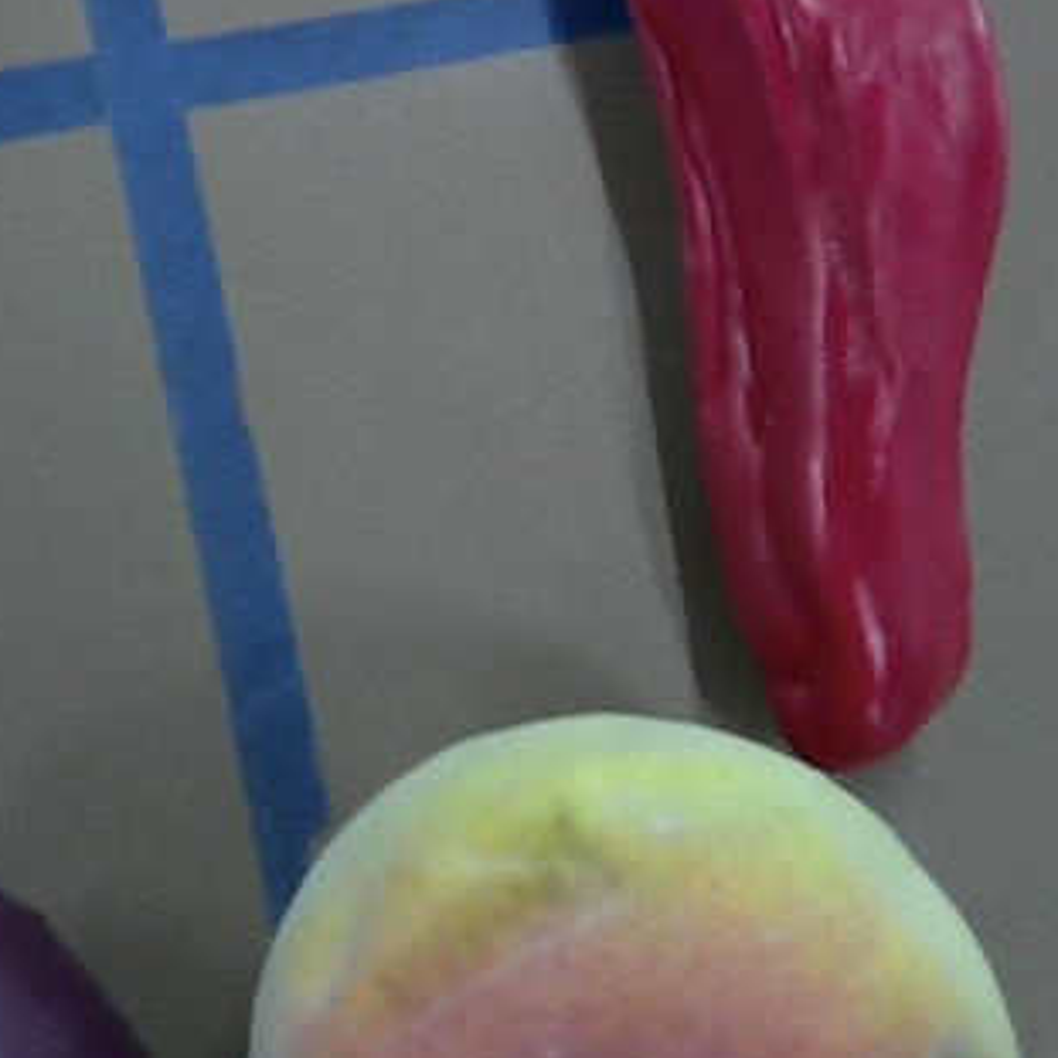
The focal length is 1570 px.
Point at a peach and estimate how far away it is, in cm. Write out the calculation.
Location: (610, 961)
Edge pixels: (267, 964), (988, 964)
Size in pixels = 988 - 267 = 721 px
True size: about 6.7 cm
Distance = focal length * true size / size in pixels = 1570 * 6.7 / 721 = 14.6 cm
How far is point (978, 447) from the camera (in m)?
0.217
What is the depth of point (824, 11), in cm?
18.8
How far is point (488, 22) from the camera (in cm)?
22.0
